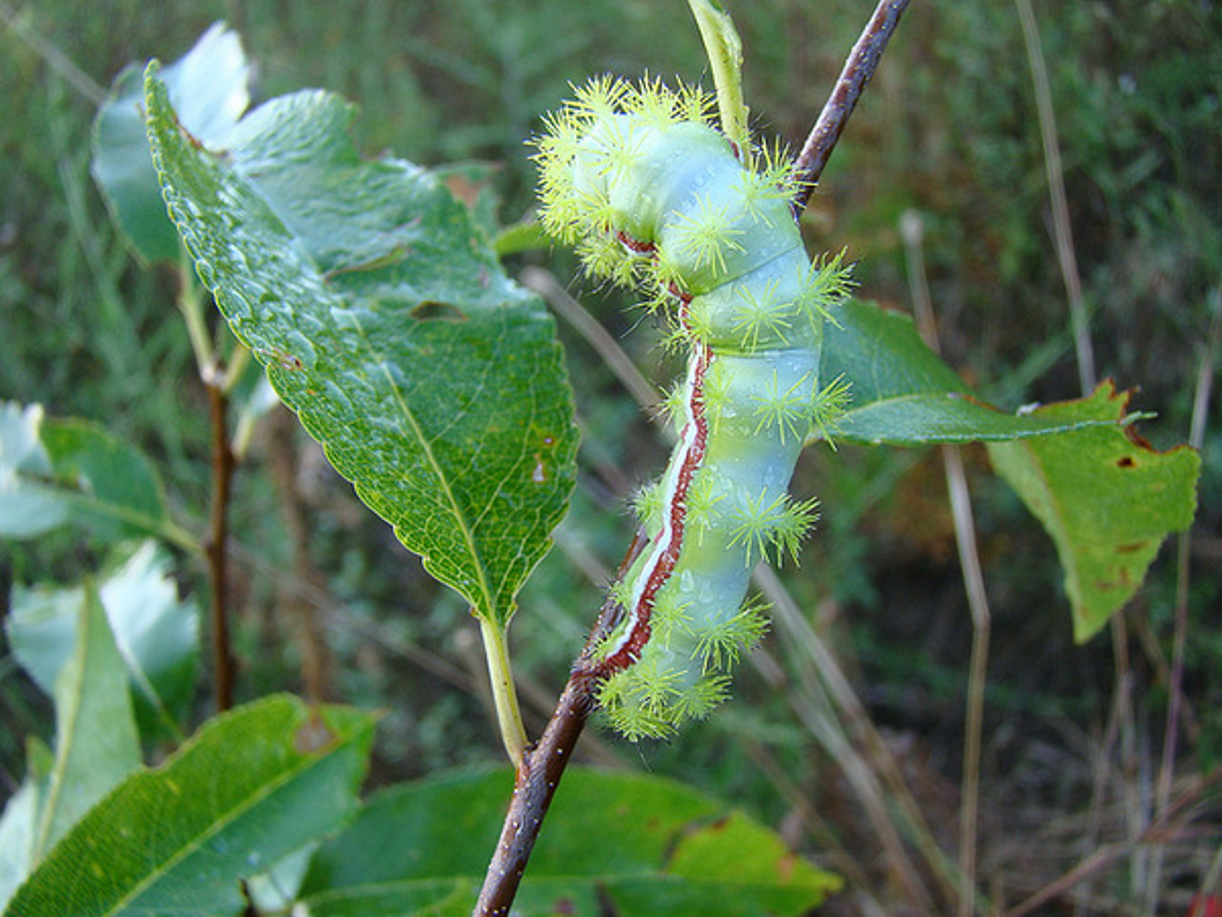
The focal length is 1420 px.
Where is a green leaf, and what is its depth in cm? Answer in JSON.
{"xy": [383, 333], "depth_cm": 12.0}
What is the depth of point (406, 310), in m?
0.120
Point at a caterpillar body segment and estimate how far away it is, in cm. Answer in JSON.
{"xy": [728, 392], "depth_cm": 11.8}
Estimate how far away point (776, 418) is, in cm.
11.7
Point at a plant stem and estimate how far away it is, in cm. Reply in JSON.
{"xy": [218, 536], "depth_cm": 16.6}
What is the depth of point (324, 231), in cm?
12.4
